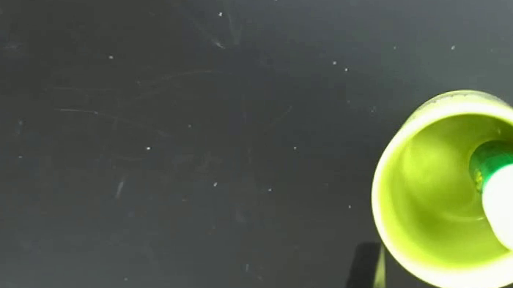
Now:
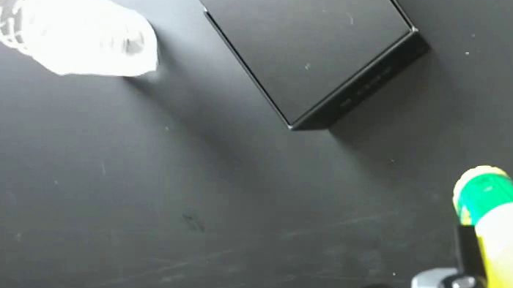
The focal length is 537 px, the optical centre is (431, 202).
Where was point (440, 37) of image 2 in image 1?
out of view
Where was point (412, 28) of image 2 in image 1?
out of view
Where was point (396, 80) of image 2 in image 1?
out of view
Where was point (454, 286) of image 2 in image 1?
on the gripper
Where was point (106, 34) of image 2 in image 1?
out of view
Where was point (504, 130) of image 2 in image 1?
out of view
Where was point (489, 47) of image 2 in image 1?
out of view
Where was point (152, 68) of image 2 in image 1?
out of view
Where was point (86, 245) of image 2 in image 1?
out of view
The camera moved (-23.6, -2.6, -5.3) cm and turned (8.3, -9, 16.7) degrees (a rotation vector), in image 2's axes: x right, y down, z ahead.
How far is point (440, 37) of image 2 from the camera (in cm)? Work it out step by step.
Match in image 1: out of view, so can't triangulate
Depth ≈ 39.0 cm
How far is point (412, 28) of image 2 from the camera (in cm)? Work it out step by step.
Match in image 1: out of view, so can't triangulate
Depth ≈ 31.7 cm
